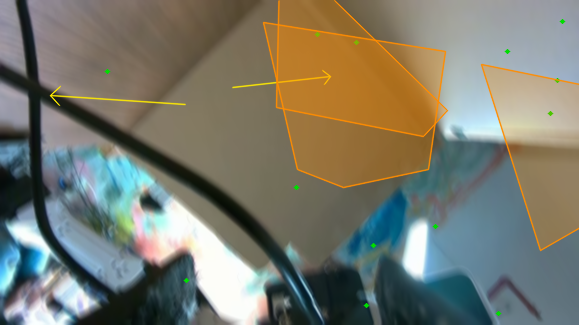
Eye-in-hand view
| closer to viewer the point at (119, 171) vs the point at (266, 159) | point at (266, 159) |
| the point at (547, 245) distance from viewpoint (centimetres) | 209 |
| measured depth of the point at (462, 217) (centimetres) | 269 |
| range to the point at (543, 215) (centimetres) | 224 |
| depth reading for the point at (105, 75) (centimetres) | 59 |
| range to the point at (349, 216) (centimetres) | 102 |
